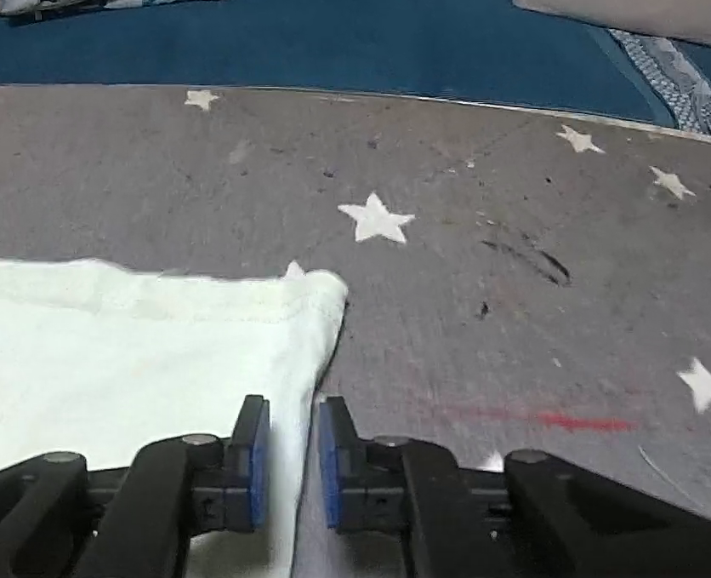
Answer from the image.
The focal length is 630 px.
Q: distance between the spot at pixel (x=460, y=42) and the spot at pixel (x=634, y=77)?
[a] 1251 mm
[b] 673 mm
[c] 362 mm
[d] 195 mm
c

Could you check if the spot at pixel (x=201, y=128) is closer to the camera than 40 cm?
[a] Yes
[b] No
a

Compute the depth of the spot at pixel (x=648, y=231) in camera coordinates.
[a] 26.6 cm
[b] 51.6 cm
a

